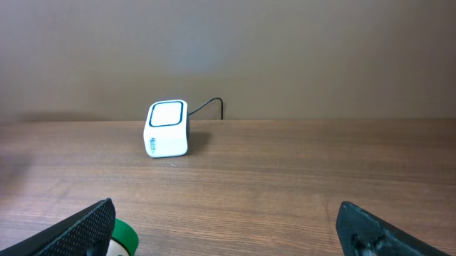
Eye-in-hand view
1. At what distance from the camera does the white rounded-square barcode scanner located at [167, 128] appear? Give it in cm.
48.2 cm
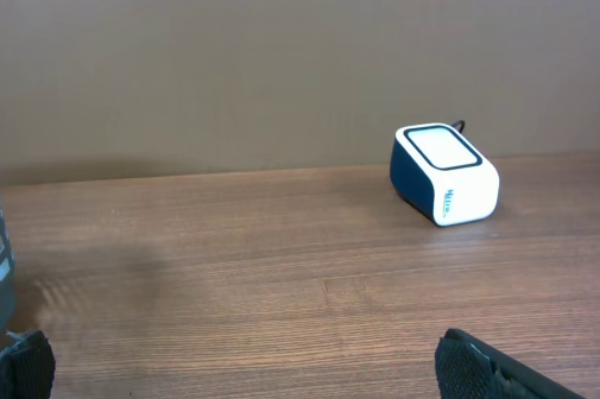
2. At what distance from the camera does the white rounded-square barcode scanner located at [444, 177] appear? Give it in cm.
43.7 cm
